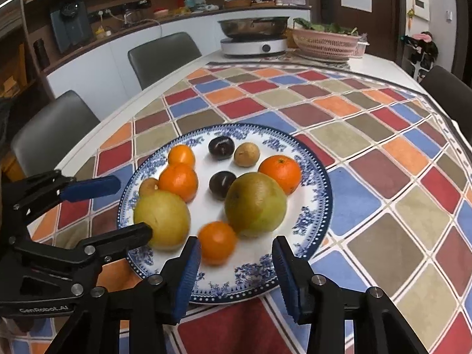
sensor-to-small orange distance (m):
0.137
the green pear real width (m):
0.047
distance between the green pear at x=255, y=204 and the small orange at x=217, y=242 (m):
0.037
the green pear depth estimate (m):
0.136
